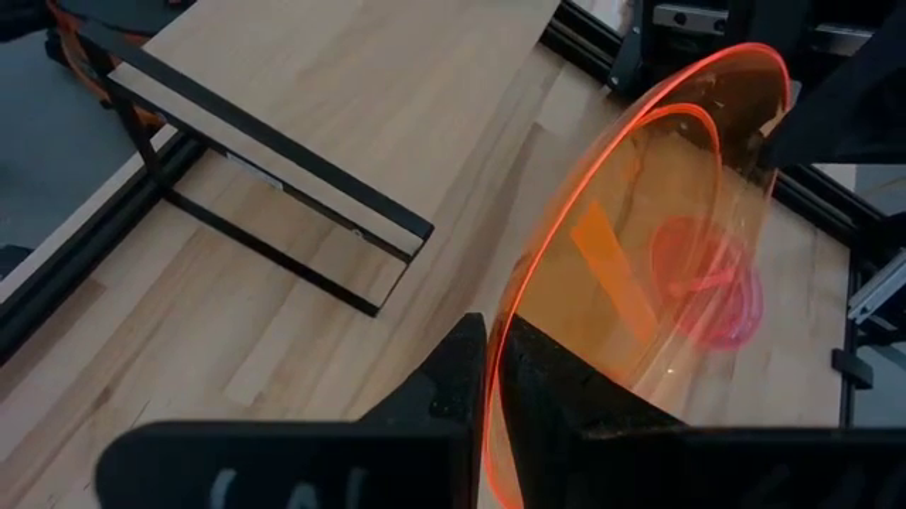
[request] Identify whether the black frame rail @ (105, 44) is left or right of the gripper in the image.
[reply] left
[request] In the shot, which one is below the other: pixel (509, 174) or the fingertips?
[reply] the fingertips
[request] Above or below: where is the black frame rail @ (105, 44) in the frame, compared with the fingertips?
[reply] above
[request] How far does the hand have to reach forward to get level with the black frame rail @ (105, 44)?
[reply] approximately 14.6 cm
